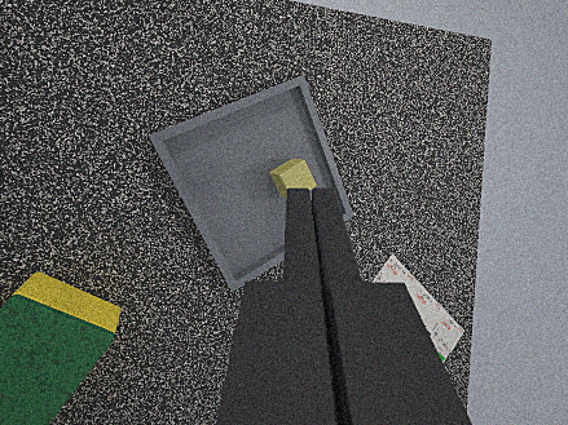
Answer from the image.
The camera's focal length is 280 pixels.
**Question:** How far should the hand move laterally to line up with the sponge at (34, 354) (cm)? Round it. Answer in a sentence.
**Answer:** In the left-right direction, the sponge at (34, 354) is displaced from the claw by 18 cm left.

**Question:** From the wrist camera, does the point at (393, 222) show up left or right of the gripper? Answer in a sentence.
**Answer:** The point at (393, 222) is positioned to the gripper's right.

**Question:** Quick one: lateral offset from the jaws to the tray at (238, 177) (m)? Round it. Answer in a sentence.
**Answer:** The lateral move that lines the hand up with the tray at (238, 177) is 0.06 m left.

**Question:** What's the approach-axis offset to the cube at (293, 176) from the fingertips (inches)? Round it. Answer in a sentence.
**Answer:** The forward distance from the fingertips along the tool axis to the cube at (293, 176) is 4 in.

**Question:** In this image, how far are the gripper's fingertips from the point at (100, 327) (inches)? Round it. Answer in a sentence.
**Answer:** Distance from the claw tips to the point at (100, 327) is estimated at 7 in.

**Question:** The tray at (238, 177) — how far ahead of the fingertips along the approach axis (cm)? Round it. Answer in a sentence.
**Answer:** To be level with the tray at (238, 177), the gripper must still advance 11 cm.

